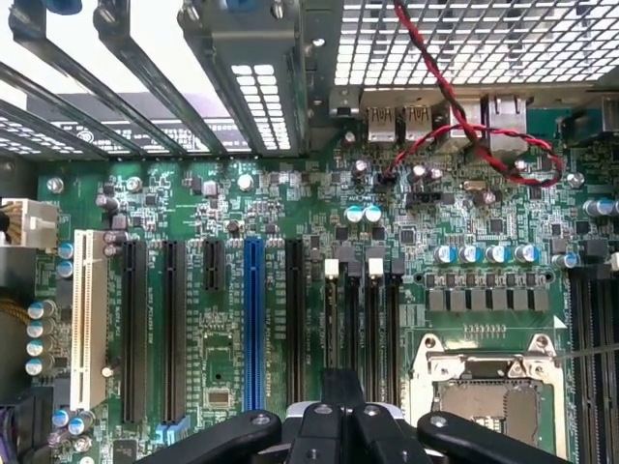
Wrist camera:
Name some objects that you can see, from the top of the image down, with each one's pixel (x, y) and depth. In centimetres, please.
1. silver capacitor: [107, 203]; 19.1 cm
2. silver capacitor: [603, 207]; 18.6 cm
3. black expansion slot: [214, 249]; 19.0 cm
4. black expansion slot: [134, 262]; 18.9 cm
5. white expansion slot: [90, 272]; 18.2 cm
6. green motherboard: [260, 275]; 18.8 cm
7. black memory slot: [295, 279]; 18.6 cm
8. black memory slot: [352, 283]; 18.8 cm
9. black expansion slot: [594, 293]; 18.8 cm
10. black expansion slot: [173, 303]; 18.6 cm
11. silver capacitor: [46, 307]; 19.0 cm
12. blue expansion slot: [254, 311]; 18.7 cm
13. black memory slot: [581, 326]; 18.5 cm
14. black memory slot: [393, 327]; 18.9 cm
15. silver capacitor: [37, 329]; 18.7 cm
16. black memory slot: [331, 349]; 19.1 cm
17. black memory slot: [372, 364]; 18.8 cm
18. silver capacitor: [43, 364]; 18.8 cm
19. silver capacitor: [80, 423]; 18.5 cm

